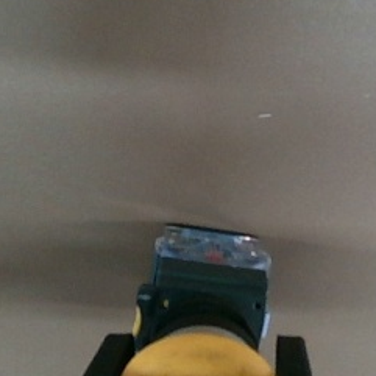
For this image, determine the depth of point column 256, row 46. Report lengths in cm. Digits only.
18.3
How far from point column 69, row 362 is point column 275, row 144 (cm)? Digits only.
10.9
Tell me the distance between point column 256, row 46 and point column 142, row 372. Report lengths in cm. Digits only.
10.1
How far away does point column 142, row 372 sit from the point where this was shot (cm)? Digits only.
13.7
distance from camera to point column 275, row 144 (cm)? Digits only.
19.4
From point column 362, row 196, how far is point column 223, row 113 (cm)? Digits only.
5.5
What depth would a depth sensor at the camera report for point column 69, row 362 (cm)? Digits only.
22.6
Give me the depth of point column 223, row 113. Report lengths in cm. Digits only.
19.1
